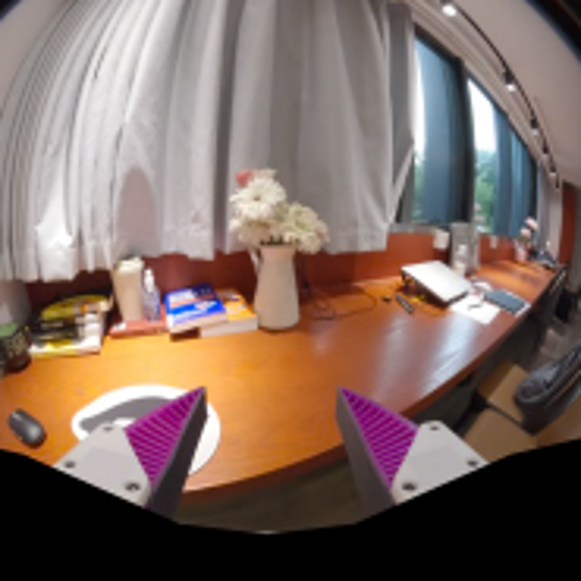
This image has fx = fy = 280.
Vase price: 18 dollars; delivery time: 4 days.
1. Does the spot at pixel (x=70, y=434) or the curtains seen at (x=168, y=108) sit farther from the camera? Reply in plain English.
I think the curtains seen at (x=168, y=108).
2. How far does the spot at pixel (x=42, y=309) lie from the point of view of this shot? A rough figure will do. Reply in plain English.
20in.
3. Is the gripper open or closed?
The gripper is open.
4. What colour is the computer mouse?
Dark grey or black
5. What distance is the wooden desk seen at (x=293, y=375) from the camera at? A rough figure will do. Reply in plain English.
Close to 21in.
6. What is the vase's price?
18 dollars
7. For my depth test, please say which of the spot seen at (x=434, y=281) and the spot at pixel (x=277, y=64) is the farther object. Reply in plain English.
The spot seen at (x=434, y=281) is the farther one.
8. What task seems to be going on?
The gripper seems to be approaching a desk, but it isn't clear what it will do there.
